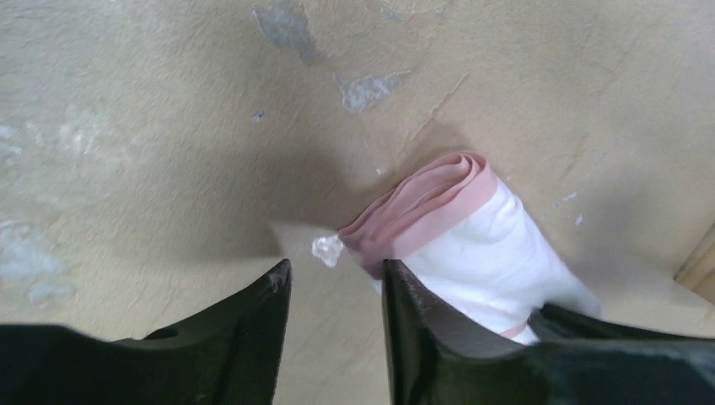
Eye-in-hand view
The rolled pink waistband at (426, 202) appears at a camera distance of 15.6 centimetres.
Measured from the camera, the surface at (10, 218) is 11.8 centimetres away.
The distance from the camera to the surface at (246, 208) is 14.3 centimetres.
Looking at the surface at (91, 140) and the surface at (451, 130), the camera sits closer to the surface at (91, 140).
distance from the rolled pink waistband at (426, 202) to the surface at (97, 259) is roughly 13.0 centimetres
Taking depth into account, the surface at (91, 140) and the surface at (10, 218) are 3.8 centimetres apart.
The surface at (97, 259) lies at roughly 13.3 centimetres from the camera.
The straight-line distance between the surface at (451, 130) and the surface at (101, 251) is 14.6 centimetres.
